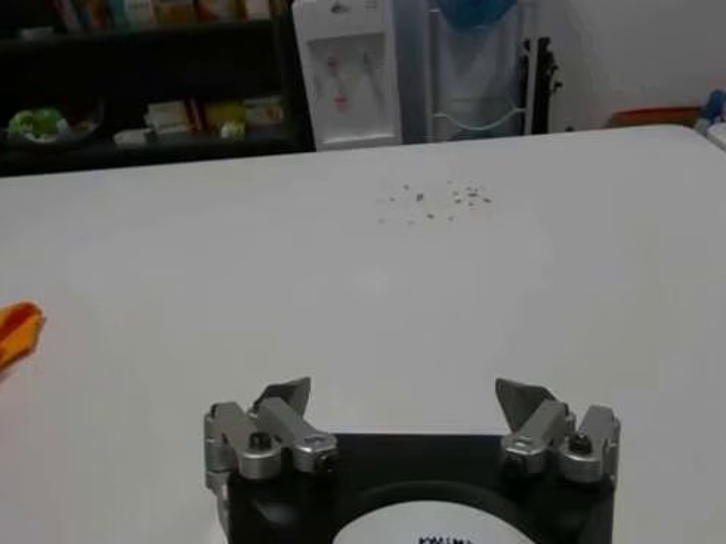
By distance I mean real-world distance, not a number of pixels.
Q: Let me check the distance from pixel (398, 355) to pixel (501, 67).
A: The 3D distance between pixel (398, 355) and pixel (501, 67) comes to 180 centimeters.
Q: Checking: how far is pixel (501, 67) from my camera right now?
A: The distance between the lens and pixel (501, 67) is 183 centimeters.
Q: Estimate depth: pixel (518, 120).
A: The distance between the lens and pixel (518, 120) is 169 centimeters.
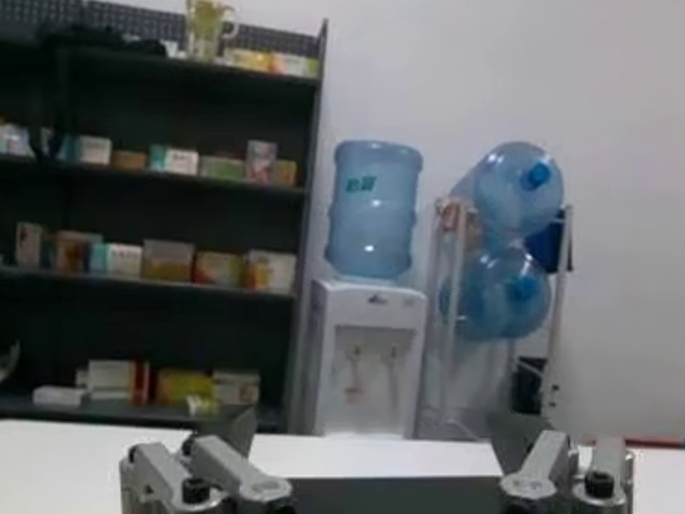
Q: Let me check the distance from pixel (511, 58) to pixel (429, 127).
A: The 3D distance between pixel (511, 58) and pixel (429, 127) comes to 38 centimeters.
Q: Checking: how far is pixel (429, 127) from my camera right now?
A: The distance between the lens and pixel (429, 127) is 212 centimeters.
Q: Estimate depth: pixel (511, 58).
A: The distance between the lens and pixel (511, 58) is 215 centimeters.
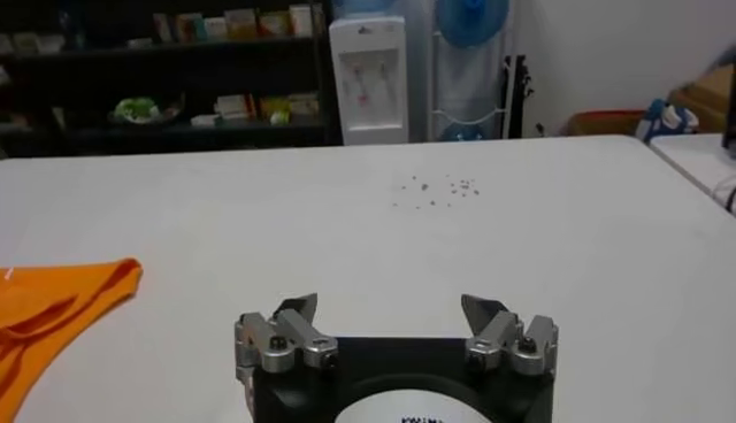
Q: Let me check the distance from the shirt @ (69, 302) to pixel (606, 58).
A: The 3D distance between the shirt @ (69, 302) and pixel (606, 58) comes to 216 centimeters.
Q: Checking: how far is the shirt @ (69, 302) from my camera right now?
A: The distance between the lens and the shirt @ (69, 302) is 38 centimeters.
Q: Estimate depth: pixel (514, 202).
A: The distance between the lens and pixel (514, 202) is 47 centimeters.
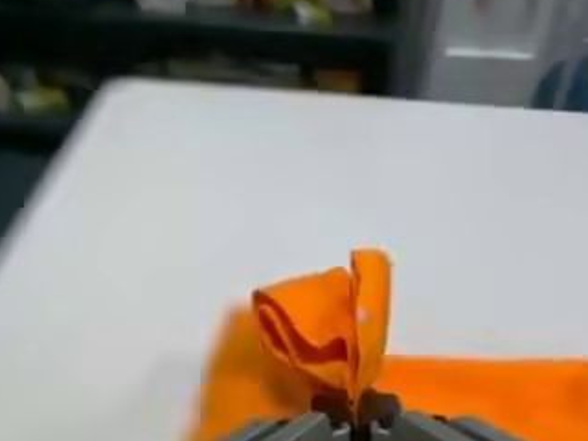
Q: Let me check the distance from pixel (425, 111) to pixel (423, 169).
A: The 3D distance between pixel (425, 111) and pixel (423, 169) comes to 11 centimeters.
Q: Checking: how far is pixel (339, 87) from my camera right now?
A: The distance between the lens and pixel (339, 87) is 194 centimeters.
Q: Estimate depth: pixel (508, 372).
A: The distance between the lens and pixel (508, 372) is 33 centimeters.
